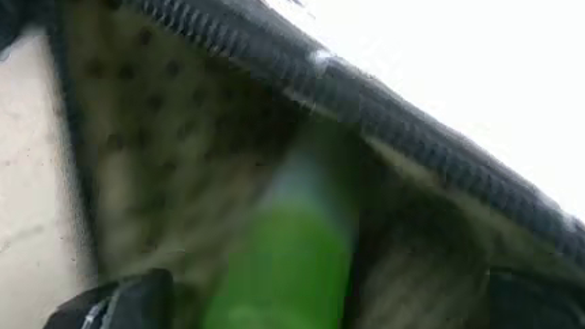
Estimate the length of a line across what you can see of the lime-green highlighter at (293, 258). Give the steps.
Physical size: about 2.3 cm
Edges: (242, 236), (347, 282)
Apparent size = sqrt((347 - 242)^2 + (282 - 236)^2) = 115 px
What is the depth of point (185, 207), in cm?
11.2
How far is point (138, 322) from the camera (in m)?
0.077
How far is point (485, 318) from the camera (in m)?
0.103
